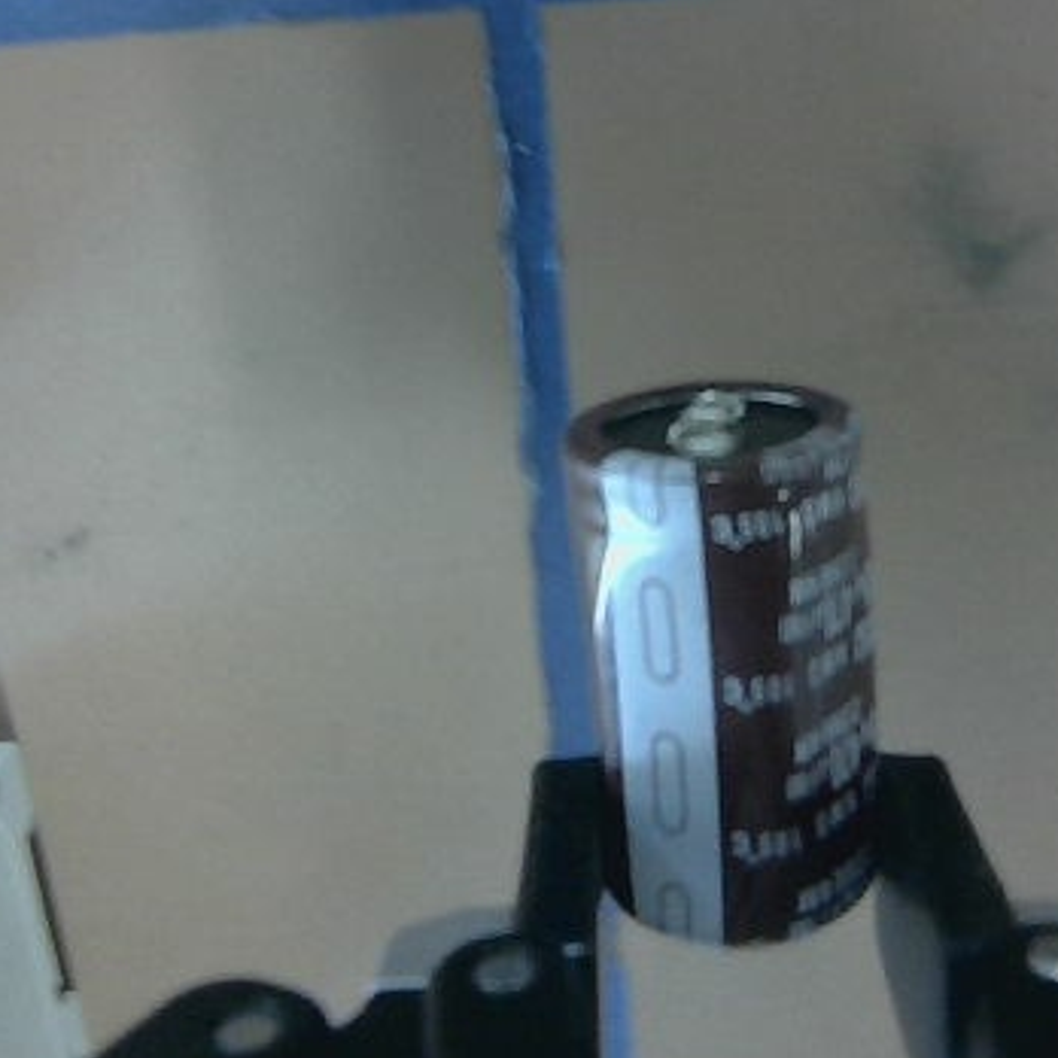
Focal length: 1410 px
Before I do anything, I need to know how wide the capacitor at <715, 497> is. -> 0.027 metres
